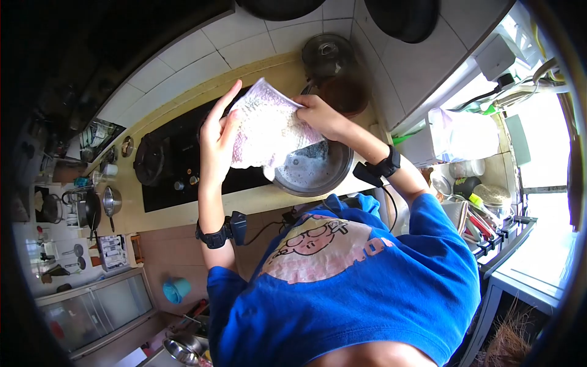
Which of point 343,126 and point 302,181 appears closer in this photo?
point 343,126

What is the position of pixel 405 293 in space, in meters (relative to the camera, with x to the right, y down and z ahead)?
(0.123, 0.121, 0.153)

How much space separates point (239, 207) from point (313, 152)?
1.086 ft

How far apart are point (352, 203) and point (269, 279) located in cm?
33.6

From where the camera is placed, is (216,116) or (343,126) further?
(343,126)

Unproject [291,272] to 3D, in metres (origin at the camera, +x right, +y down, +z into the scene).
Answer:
(-0.003, 0.128, 0.249)

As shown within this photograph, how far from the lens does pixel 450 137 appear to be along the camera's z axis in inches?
11.43

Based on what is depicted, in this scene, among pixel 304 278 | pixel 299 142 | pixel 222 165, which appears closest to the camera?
pixel 304 278

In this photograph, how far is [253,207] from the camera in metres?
0.671

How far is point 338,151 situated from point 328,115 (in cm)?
31.5

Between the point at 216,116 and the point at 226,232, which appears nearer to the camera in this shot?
the point at 216,116

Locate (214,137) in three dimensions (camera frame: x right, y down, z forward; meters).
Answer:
(-0.114, -0.066, 0.247)

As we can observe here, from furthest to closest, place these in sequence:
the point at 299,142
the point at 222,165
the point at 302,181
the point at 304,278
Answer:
1. the point at 302,181
2. the point at 299,142
3. the point at 222,165
4. the point at 304,278

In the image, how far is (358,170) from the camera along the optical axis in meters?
0.372

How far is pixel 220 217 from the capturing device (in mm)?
312

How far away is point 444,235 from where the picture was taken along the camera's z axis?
0.193m

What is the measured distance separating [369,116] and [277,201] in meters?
0.464

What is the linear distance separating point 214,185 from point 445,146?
0.454m

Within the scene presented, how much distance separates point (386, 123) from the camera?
22.20 inches

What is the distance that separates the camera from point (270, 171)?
0.377 metres

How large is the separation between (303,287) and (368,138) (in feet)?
0.856

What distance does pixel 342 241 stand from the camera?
0.270 metres

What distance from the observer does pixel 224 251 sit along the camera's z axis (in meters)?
0.339
